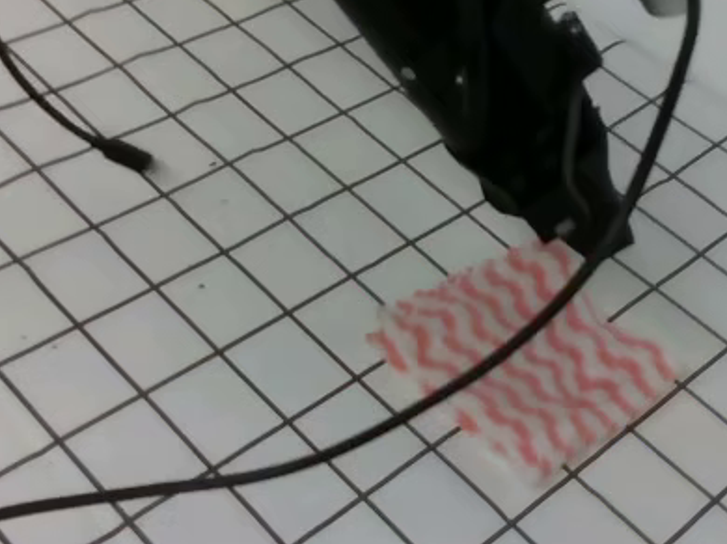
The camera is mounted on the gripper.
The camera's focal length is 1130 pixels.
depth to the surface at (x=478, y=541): 42.8 centimeters
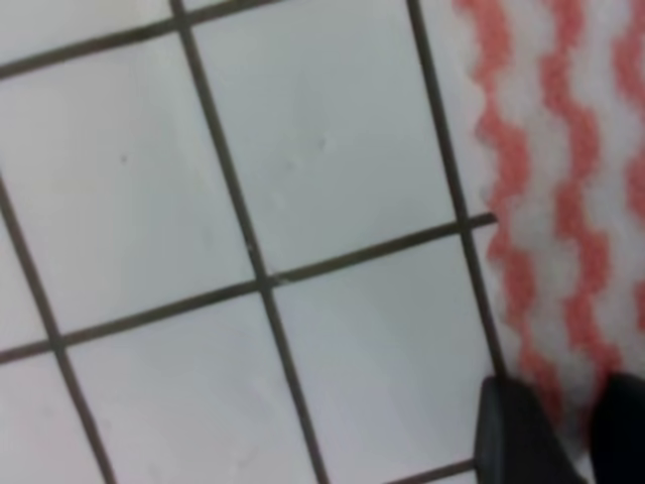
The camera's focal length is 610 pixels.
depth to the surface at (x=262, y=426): 12.1 centimeters
